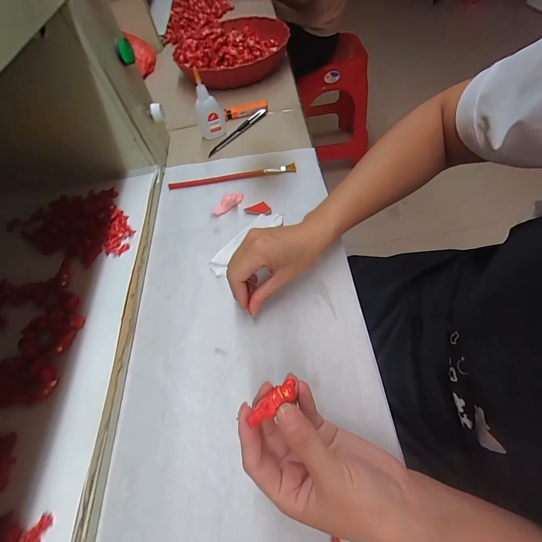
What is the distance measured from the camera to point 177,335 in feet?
1.011

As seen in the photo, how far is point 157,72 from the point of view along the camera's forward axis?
1.902 feet

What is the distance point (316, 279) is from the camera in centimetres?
32.0

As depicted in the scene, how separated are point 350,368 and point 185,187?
1.133 ft

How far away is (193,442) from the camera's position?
0.250 metres

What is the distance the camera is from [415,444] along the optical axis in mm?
306

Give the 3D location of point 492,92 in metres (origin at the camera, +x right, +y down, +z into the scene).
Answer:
(0.192, -0.155, 0.242)

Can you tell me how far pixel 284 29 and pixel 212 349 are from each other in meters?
0.645

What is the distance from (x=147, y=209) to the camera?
0.391 meters

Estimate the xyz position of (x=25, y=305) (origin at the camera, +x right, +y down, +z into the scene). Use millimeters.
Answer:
(-285, 39, 324)

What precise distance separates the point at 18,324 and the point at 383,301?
0.443 meters

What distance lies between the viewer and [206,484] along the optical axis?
0.769ft

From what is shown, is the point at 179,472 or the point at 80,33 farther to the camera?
the point at 80,33

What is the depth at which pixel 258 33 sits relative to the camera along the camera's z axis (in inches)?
22.72

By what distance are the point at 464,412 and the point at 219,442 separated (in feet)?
0.752

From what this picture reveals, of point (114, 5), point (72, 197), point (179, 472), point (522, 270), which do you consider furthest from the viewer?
point (114, 5)

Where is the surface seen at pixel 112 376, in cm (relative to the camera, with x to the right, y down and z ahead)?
(-15.5, 10.4, 27.5)

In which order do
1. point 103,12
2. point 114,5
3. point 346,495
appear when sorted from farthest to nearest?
point 114,5 → point 103,12 → point 346,495

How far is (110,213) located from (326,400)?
1.178ft

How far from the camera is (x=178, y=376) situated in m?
0.283

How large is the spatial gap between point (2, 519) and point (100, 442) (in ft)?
0.253

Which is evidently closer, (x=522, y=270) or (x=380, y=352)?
(x=522, y=270)

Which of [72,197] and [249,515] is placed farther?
[72,197]
